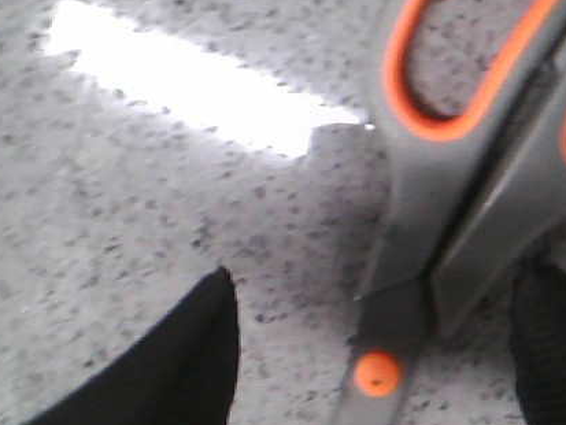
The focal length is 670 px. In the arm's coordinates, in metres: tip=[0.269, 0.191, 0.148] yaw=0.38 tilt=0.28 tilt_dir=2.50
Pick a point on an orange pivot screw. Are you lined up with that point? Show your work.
Orange pivot screw: pixel (376, 373)
Spot straight below the gripper: (403, 262)
Gap right in the image ≈ -0.006 m
Gap up in the image ≈ -0.024 m
Image right, in the arm's axes = (cos(yaw), sin(yaw)) = (cos(0.38), sin(0.38)) = (0.929, 0.371)
Image up, in the arm's axes = (-sin(yaw), cos(yaw)) = (-0.371, 0.929)
Move = gap right * image right + gap up * image up = -0.006 * (0.929, 0.371) + (-0.024) * (-0.371, 0.929) = (0.003, -0.025) m
Goal = tip + move = (0.269, 0.191) + (0.003, -0.025) = (0.272, 0.166) m
Length of the move = sqrt(0.003^2 + (-0.025)^2) = 0.025 m
Lined up (within 0.02 m)? 0.025 >= 0.02, so no
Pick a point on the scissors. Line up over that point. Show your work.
Scissors: pixel (485, 119)
Spot straight below the gripper: (403, 262)
Gap right in the image ≈ 0.018 m
Gap up in the image ≈ 0.032 m
Image right, in the arm's axes = (cos(yaw), sin(yaw)) = (cos(0.38), sin(0.38)) = (0.929, 0.371)
Image up, in the arm's axes = (-sin(yaw), cos(yaw)) = (-0.371, 0.929)
Move = gap right * image right + gap up * image up = 0.018 * (0.929, 0.371) + 0.032 * (-0.371, 0.929) = (0.005, 0.036) m
Goal = tip + move = (0.269, 0.191) + (0.005, 0.036) = (0.274, 0.227) m
Length of the move = sqrt(0.005^2 + 0.036^2) = 0.036 m
Lined up already (within 0.02 m)? 0.036 >= 0.02, so no
